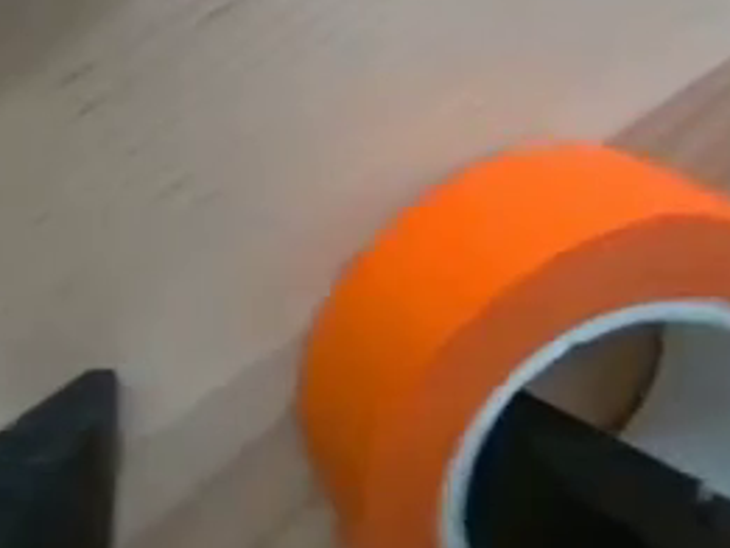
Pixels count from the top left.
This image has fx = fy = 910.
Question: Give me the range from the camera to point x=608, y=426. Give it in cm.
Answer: 13.3 centimetres from the camera.

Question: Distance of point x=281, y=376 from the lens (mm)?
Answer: Maybe 111 millimetres.

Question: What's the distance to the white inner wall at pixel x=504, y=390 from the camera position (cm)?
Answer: Around 9.3 centimetres.

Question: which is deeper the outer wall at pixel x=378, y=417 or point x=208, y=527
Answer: I'd go with point x=208, y=527.

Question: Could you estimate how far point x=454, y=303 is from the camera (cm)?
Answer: The camera is 9.2 centimetres from point x=454, y=303.

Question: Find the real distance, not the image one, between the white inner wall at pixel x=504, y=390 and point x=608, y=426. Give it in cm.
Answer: 4.5 centimetres or so.

